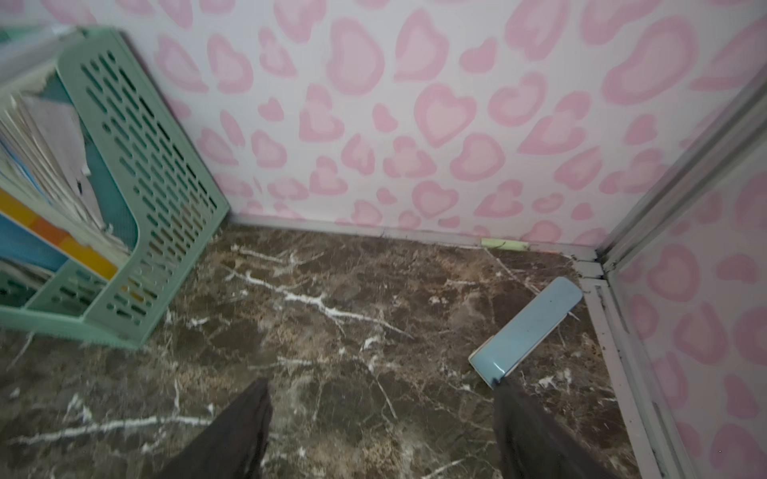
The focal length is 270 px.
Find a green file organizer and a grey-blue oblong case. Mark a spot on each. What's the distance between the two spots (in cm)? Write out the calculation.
Green file organizer: at (137, 167), depth ≈ 34.6 cm
Grey-blue oblong case: at (527, 327), depth ≈ 30.5 cm
Gap in the image plane ≈ 51.4 cm
Depth gap = 34.6 − 30.5 = 4.1 cm
Straight-line distance = √(gap in the image plane² + depth gap²) = √(51.4² + 4.1²) = 51.6 cm
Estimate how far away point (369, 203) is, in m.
0.462
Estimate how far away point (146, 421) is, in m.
0.317
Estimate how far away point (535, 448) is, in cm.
7.2
